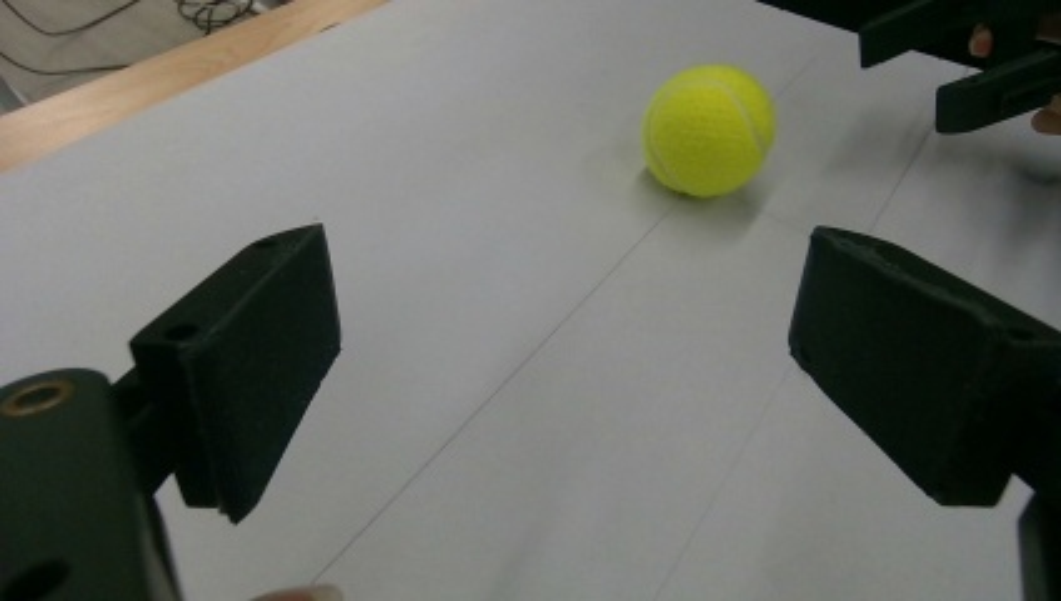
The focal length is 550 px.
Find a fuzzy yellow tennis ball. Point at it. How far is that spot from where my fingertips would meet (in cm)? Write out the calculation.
Where the fingertips would meet: pixel (554, 277), depth: about 10.8 cm
Fuzzy yellow tennis ball: pixel (709, 116), depth: about 25.9 cm
Ahead = object depth - fingertip depth = 25.9 - 10.8 = 15.1 cm
Right of the fingertips: about 8.1 cm
Down from the fingertips: about -8.4 cm
Total distance = sqrt(ahead^2 + right^2 + down^2) = sqrt(15.1^2 + 8.1^2 + (-8.4)^2) = 19.1 cm
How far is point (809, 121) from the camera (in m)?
0.359
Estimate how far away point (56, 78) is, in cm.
154.9
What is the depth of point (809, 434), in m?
0.219
